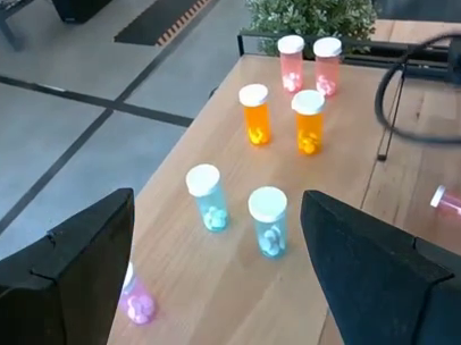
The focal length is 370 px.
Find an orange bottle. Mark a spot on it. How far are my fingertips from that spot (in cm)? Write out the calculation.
Where the fingertips would meet: at (226, 208), depth ≈ 11.0 cm
Orange bottle: at (253, 93), depth ≈ 34.4 cm
Forward = object depth − fingertip depth = 34.4 − 11.0 = 23.4 cm
Right of the fingertips ≈ 4.8 cm
Down from the fingertips ≈ -6.6 cm
Straight-line distance = √(forward² + right² + down²) = √(23.4² + 4.8² + (-6.6)²) = 24.8 cm
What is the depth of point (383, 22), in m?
0.735
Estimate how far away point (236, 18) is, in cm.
262.9
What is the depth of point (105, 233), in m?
0.077
